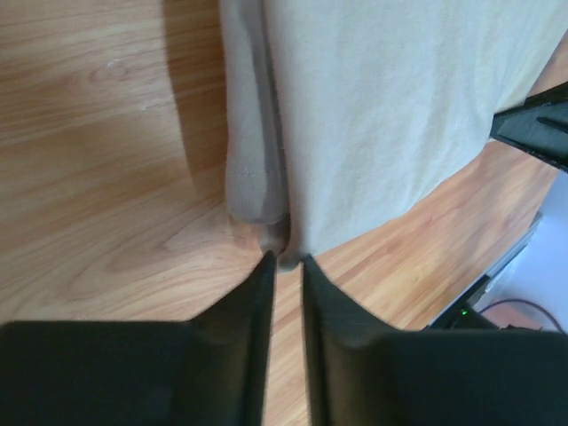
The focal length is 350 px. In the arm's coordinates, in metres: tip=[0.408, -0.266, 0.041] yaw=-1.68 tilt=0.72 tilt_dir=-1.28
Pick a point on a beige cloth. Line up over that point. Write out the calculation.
Beige cloth: pixel (364, 101)
Spot straight below the gripper: (257, 236)
Error right in the image ≈ 0.054 m
Error up in the image ≈ 0.056 m
Image right, in the arm's axes = (cos(yaw), sin(yaw)) = (cos(-1.68), sin(-1.68)) = (-0.109, -0.994)
Image up, in the arm's axes = (-sin(yaw), cos(yaw)) = (0.994, -0.109)
Move = error right × image right + error up × image up = 0.054 × (-0.109, -0.994) + 0.056 × (0.994, -0.109) = (0.050, -0.060) m
Target = tip + move = (0.408, -0.266) + (0.050, -0.060) = (0.458, -0.326) m
Distance to move = √(0.050² + (-0.060)²) = 0.078 m
Lined up already (within 0.02 m)? 0.078 ≥ 0.02, so no
